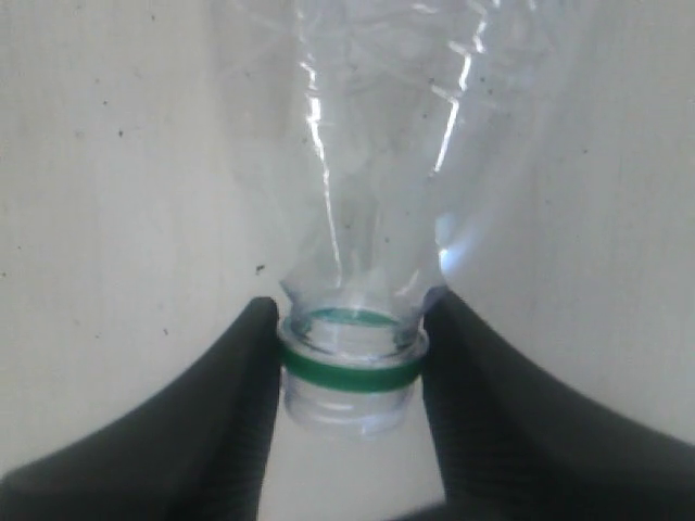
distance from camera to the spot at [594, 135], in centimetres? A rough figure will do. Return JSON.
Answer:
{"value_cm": 12}
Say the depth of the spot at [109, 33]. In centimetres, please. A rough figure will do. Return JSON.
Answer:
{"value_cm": 15}
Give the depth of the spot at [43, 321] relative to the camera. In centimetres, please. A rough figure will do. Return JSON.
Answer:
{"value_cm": 18}
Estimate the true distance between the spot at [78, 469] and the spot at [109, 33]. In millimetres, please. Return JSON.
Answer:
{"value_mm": 126}
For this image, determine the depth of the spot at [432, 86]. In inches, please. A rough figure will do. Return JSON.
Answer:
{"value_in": 5}
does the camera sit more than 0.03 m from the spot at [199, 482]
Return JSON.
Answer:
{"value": true}
